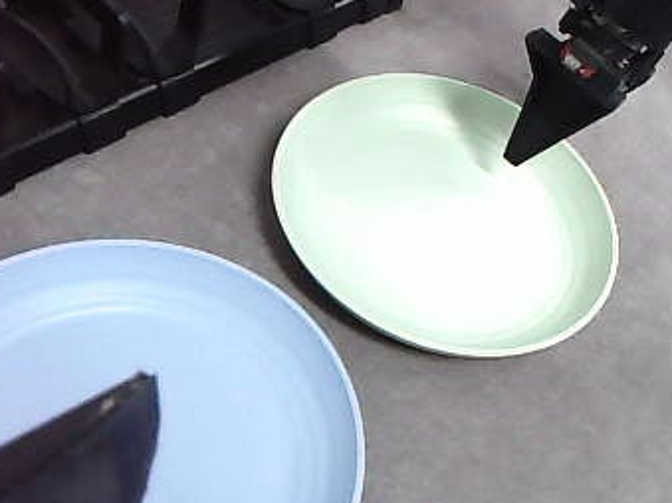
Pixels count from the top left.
Let me know the depth of pixel x=292, y=454. Measure in centimetres. Leave out the unit.
Answer: 40.4
What's the z-distance of the blue plate at x=221, y=454 from the camera (centimetres)? Leave out the unit.
Answer: 40.4
Estimate how far from the lens pixel x=371, y=375 is. Measure in centimetres. Leave out the unit.
Answer: 44.8
Which has the larger distance to the camera, the green plate at x=407, y=218 or pixel x=282, y=298?
Answer: green plate at x=407, y=218
whats closer to the camera pixel x=423, y=98 or pixel x=357, y=262
Answer: pixel x=357, y=262
Looking at this photo, what's the depth of pixel x=437, y=345 (centimetres)? Leave out the unit.
Answer: 45.4
Distance of pixel x=571, y=278 from the lens (centimetres)? Leave out the unit.
Answer: 51.0
